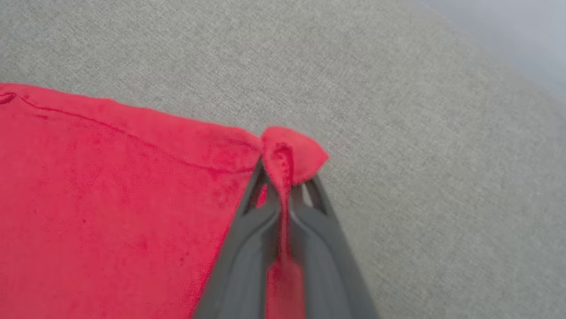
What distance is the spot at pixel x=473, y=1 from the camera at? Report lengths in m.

0.430 m.

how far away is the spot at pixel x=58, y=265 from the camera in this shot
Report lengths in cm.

18.9 cm.

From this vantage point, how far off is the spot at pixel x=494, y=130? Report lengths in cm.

27.6 cm.

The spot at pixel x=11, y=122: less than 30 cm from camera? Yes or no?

Yes.

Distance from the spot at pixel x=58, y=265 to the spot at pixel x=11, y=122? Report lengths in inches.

3.7 in.

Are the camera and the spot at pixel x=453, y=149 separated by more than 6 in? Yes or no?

Yes.

